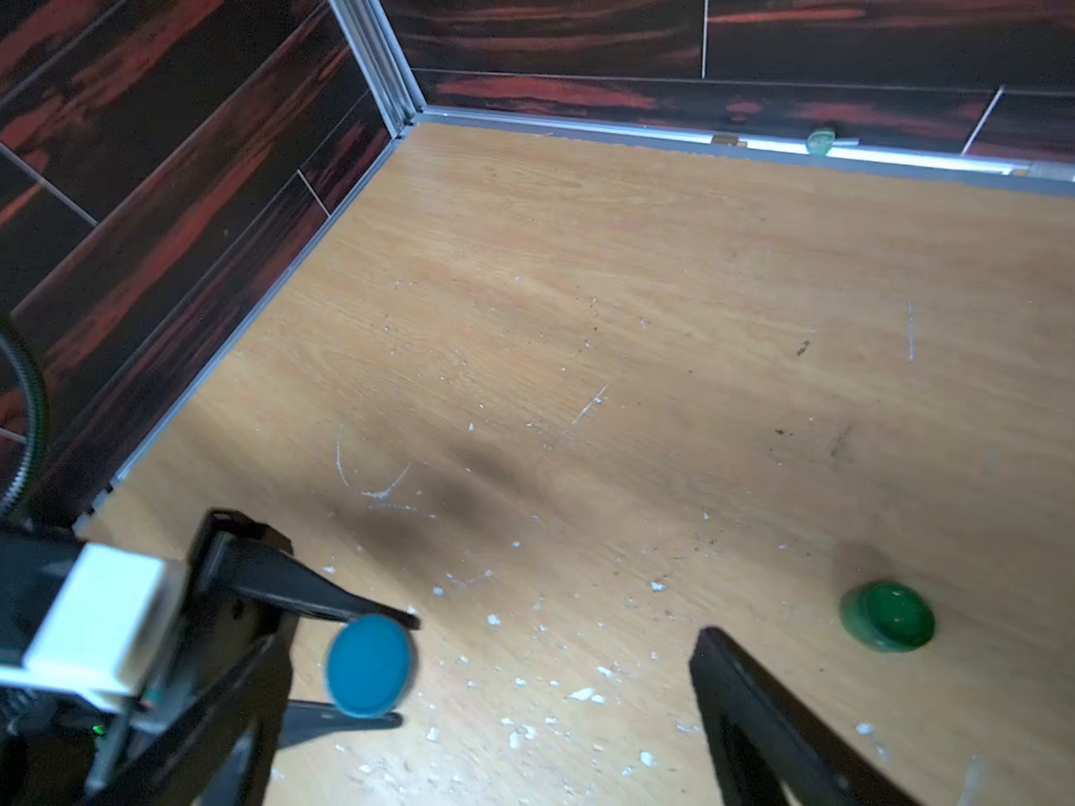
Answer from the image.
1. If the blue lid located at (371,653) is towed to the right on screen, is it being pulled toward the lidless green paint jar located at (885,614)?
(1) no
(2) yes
2
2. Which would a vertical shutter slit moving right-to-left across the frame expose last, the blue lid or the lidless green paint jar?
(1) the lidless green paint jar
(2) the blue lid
2
